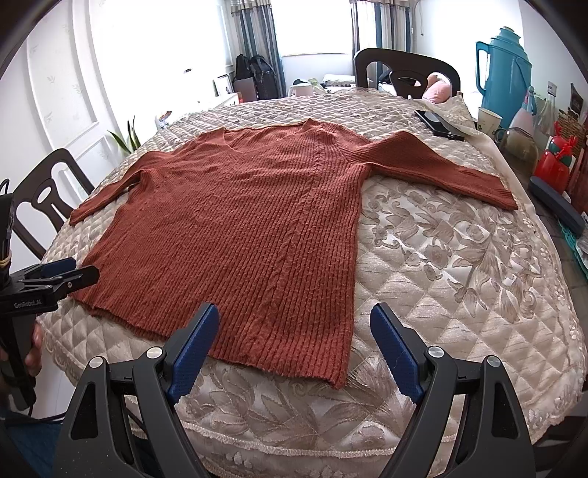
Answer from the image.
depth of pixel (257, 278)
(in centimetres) about 15.9 centimeters
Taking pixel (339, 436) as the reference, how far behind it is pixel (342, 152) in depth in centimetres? about 17.5 centimeters
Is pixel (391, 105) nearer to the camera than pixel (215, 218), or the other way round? pixel (215, 218)
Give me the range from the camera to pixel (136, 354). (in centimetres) about 12.7 centimeters
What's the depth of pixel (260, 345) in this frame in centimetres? about 12.5 centimeters
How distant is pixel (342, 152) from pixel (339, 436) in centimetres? about 28.6 centimeters
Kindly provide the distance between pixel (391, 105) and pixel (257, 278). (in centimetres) about 57.5 centimeters
